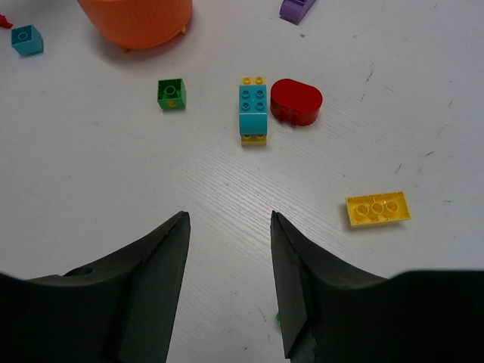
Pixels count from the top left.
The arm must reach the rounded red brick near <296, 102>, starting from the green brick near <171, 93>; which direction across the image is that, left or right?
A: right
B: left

A

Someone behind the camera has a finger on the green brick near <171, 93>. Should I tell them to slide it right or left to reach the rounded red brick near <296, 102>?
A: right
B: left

A

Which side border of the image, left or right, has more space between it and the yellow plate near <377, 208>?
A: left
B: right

A

